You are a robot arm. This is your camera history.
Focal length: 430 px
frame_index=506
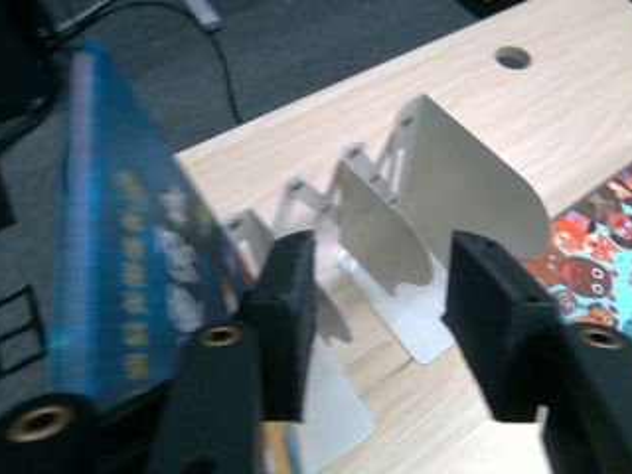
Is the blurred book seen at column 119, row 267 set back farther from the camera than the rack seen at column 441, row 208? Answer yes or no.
no
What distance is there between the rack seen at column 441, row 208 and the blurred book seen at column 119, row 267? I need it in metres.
0.29 m
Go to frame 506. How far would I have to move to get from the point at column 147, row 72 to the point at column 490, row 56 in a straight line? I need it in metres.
1.31 m
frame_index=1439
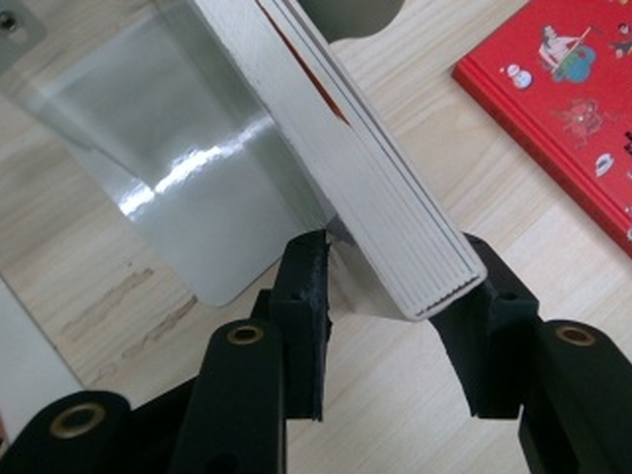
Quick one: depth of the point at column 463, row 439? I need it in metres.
0.18 m
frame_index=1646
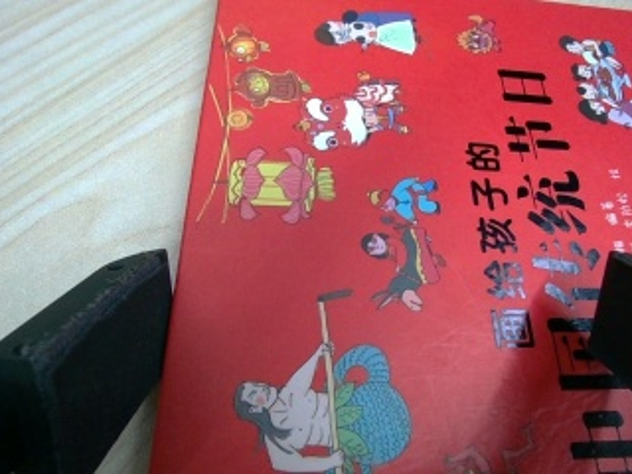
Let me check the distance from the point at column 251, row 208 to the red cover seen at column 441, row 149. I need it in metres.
0.05 m
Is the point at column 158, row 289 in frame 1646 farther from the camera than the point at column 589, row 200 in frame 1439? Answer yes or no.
no
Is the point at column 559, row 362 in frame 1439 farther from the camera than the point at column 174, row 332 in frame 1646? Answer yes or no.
no
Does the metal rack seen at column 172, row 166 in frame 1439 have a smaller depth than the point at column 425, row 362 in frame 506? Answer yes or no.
yes
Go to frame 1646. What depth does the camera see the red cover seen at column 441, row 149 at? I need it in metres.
0.10 m
